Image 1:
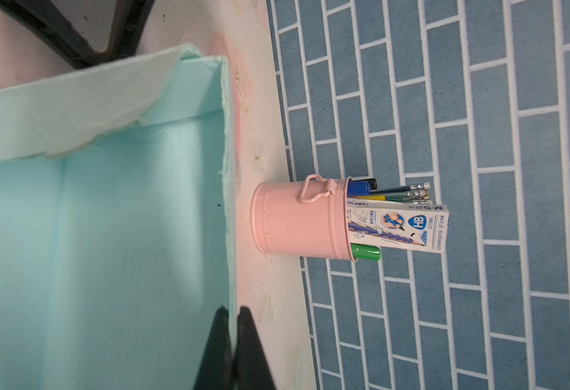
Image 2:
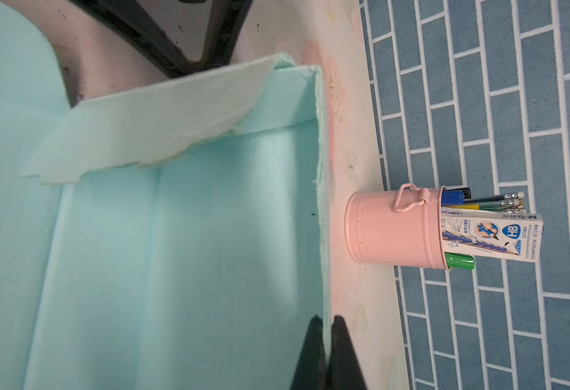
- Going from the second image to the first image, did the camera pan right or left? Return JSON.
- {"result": "right"}
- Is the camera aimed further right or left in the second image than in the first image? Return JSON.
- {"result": "left"}
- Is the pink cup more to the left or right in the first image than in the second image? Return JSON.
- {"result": "left"}
